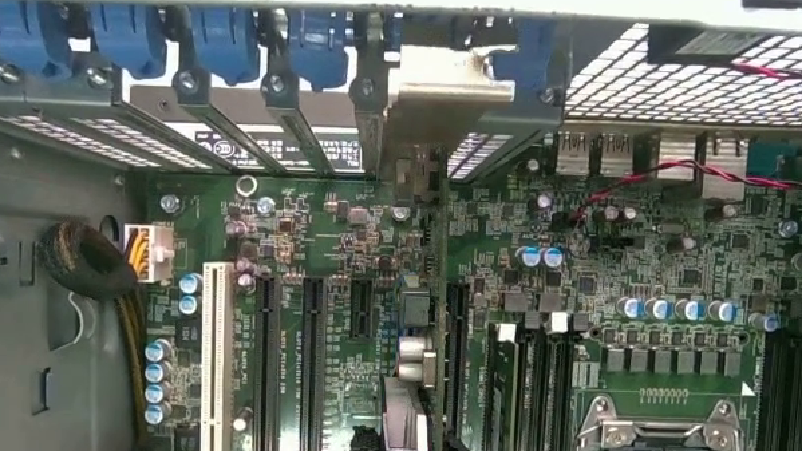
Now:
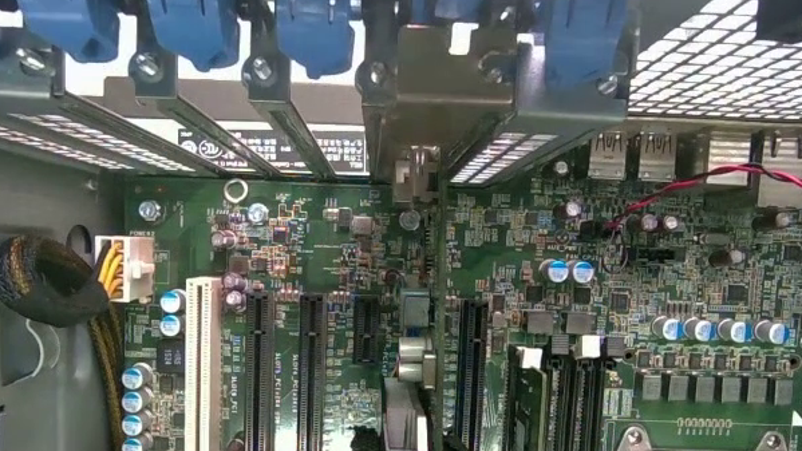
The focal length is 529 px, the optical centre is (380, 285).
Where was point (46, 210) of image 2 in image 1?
[83, 201]
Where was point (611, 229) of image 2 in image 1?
[576, 219]
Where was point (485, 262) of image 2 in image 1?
[467, 249]
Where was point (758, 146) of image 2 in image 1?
[702, 146]
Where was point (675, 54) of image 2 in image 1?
[611, 69]
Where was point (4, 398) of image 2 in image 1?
[50, 361]
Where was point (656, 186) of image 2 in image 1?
[617, 181]
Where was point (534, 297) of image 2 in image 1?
[511, 280]
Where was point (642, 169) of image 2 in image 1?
[603, 166]
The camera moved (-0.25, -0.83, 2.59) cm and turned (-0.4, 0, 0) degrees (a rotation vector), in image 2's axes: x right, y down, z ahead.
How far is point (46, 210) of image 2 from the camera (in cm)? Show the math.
In image 1: (83, 201)
Lens distortion: small
With the camera's turn undone = (83, 201) rotated by (0.4, 0, 0) degrees = (83, 197)
Disparity in x = 83 - 46 = 37 px
Pixels from centre = 83 - 380 = -297 px
Depth = (focal length * move right - pixels from centre * move ahead) / disparity = (529 * (-0.25) - (-297) * 2.59) / 37 = (-132.25 - (-769.23)) / 37 = 636.98 / 37 = 17.2 cm
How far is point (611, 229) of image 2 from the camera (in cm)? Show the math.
In image 1: (576, 219)
Lens distortion: small
With the camera's turn undone = (576, 219) rotated by (0.4, 0, 0) degrees = (576, 215)
Disparity in x = 576 - 611 = -35 px
Pixels from centre = 576 - 380 = 196 px
Depth = (focal length * move right - pixels from centre * move ahead) / disparity = (529 * (-0.25) - 196 * 2.59) / (-35) = (-132.25 - 507.64) / (-35) = -639.89 / (-35) = 18.3 cm
